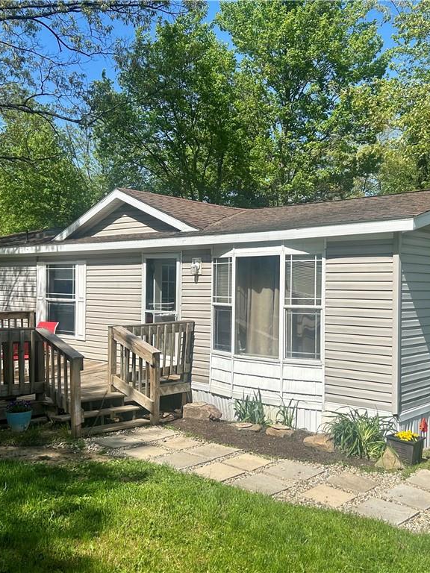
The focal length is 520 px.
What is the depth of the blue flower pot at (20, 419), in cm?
649.2
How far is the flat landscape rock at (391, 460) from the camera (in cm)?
598.8
